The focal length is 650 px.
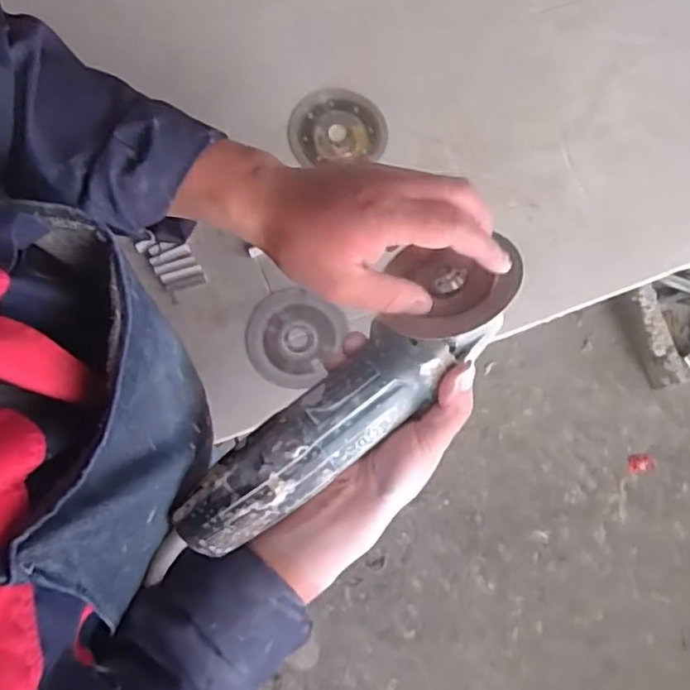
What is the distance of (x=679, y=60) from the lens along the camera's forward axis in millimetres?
688

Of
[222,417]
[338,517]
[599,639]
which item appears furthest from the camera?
[599,639]

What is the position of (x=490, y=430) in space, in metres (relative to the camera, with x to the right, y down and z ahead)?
(0.352, 0.208, 1.580)

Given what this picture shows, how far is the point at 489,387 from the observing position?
154.5 cm

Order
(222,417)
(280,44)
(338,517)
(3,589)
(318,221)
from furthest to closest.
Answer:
(280,44)
(222,417)
(338,517)
(318,221)
(3,589)

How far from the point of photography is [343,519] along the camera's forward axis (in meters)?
0.449

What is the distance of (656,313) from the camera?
1454mm

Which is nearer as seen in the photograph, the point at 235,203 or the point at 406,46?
the point at 235,203

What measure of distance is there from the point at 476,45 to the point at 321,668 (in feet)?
4.207

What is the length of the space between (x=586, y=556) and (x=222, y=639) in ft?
4.313

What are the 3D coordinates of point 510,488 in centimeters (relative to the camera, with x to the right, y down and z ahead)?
(38.8, 33.7, 153.1)

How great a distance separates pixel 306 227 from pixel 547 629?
138.6 cm

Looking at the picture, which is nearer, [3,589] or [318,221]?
[3,589]

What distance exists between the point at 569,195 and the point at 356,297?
366mm

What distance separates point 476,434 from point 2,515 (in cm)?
138.1

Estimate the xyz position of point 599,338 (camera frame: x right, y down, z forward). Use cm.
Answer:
(63.1, -1.5, 161.5)

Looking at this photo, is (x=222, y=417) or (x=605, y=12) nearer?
(x=222, y=417)

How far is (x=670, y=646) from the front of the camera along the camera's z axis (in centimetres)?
148.6

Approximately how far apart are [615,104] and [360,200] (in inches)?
17.46

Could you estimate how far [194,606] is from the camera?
43.0 cm

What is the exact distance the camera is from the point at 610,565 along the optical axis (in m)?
1.505

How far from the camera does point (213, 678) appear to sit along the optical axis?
16.43 inches

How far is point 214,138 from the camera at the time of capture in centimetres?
41.7
